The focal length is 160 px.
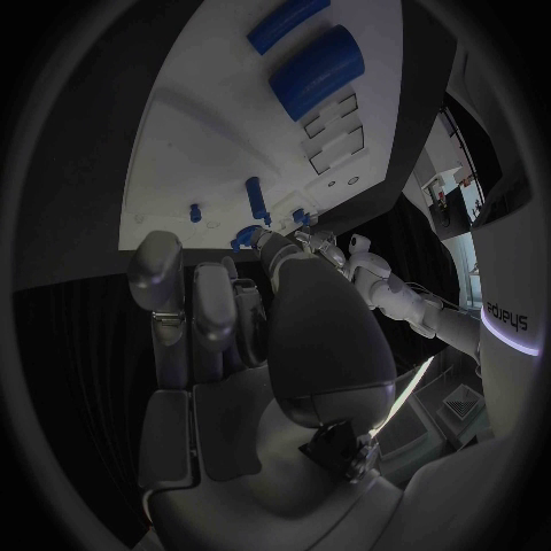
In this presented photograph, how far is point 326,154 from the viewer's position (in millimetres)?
149

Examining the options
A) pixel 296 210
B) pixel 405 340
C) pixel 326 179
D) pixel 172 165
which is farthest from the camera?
pixel 405 340

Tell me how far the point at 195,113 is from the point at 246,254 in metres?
0.427

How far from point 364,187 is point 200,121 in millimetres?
349

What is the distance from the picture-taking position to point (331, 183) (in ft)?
0.784

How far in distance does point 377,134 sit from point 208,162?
0.219m

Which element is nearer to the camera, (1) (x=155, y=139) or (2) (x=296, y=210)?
(1) (x=155, y=139)

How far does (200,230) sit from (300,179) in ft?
0.578

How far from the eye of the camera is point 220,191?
159mm

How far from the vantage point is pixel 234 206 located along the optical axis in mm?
198

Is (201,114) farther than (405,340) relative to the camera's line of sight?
No

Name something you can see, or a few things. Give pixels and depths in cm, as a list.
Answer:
- white task board (195, 150): 10.0 cm

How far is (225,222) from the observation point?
253 millimetres

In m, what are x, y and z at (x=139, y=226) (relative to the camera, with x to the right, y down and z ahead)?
(-0.173, -0.052, 0.157)

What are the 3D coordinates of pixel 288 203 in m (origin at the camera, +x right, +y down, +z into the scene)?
(0.032, -0.104, 0.269)

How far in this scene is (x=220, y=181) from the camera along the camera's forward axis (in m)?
0.146

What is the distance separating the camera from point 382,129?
0.462 ft

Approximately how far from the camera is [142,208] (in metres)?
0.119
